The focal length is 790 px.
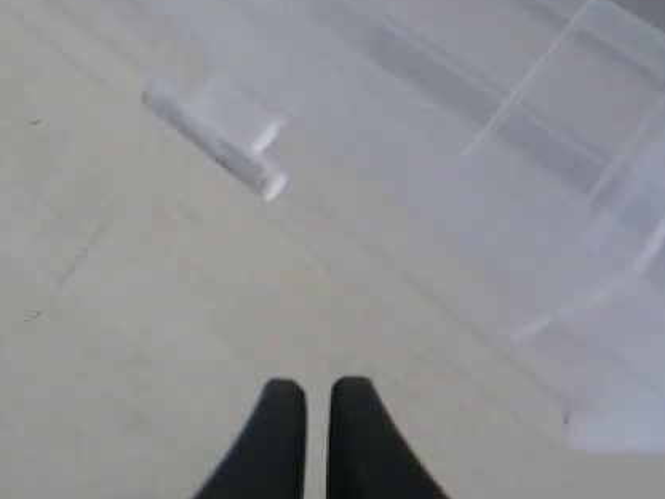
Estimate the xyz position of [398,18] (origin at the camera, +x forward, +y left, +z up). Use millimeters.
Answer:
(247, -21, 73)

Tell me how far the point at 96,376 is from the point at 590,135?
0.19 meters

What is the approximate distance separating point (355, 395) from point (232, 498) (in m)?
0.03

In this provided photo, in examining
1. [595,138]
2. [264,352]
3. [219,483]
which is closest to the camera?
[219,483]

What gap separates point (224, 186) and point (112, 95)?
0.212 feet

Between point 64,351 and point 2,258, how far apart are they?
1.81 inches

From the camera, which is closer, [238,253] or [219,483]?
[219,483]

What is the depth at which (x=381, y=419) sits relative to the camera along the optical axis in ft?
0.34

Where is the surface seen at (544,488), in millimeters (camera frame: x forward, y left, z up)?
(292, -77, -87)

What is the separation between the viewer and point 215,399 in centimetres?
29.5

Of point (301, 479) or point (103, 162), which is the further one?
point (103, 162)

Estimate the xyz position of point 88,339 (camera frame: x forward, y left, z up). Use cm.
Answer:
(30.0, 9.2, -3.4)

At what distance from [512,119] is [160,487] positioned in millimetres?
175

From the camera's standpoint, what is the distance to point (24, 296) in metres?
0.30

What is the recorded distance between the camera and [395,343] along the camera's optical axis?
1.007 ft

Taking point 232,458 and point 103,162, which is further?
point 103,162

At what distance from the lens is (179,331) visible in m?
0.30

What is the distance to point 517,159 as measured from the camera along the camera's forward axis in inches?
9.92

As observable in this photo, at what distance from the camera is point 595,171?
234 mm

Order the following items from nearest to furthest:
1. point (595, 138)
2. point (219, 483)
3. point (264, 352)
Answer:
point (219, 483) < point (595, 138) < point (264, 352)

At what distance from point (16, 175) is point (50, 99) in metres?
0.04

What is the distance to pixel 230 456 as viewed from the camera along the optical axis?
0.09 m

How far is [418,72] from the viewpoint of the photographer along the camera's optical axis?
10.16 inches
